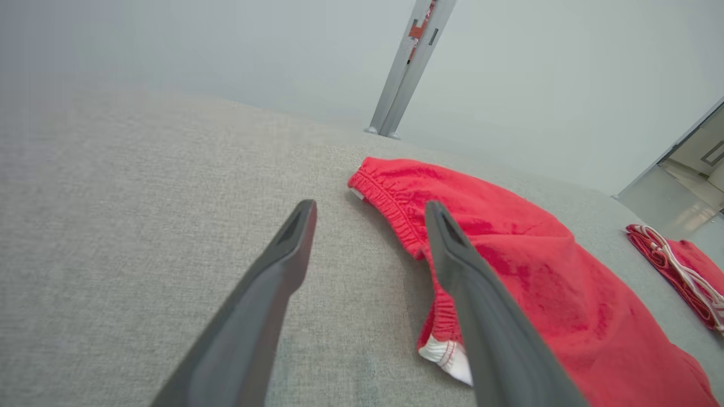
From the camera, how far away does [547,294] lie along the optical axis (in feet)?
0.69

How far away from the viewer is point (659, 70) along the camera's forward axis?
0.71 m

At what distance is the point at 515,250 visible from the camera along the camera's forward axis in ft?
0.67

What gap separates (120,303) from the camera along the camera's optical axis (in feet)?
0.48

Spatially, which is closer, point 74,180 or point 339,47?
point 74,180

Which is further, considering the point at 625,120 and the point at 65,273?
the point at 625,120

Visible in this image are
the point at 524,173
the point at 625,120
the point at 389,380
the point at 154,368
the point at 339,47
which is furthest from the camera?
the point at 625,120

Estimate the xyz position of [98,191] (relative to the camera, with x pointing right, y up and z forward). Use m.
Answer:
(-0.192, 0.001, 0.193)

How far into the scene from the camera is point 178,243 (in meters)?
0.18

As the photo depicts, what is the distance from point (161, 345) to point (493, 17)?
75.6 cm

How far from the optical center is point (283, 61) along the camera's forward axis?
595 millimetres

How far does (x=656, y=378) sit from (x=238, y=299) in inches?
13.11

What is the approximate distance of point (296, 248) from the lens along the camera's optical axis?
0.08m

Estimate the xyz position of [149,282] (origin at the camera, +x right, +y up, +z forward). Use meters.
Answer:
(-0.127, -0.053, 0.160)

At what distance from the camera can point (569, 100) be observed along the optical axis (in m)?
0.75

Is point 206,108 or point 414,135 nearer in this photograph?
point 206,108

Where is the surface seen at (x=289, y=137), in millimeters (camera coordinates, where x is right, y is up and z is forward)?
(-85, 66, 323)

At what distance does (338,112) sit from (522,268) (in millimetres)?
576

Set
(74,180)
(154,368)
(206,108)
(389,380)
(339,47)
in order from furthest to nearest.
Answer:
(339,47) → (206,108) → (74,180) → (389,380) → (154,368)

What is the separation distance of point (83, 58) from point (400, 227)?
2.449 feet

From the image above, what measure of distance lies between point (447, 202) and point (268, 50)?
0.53 m

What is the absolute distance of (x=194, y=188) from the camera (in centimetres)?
22.1

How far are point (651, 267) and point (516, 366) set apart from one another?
52.0cm
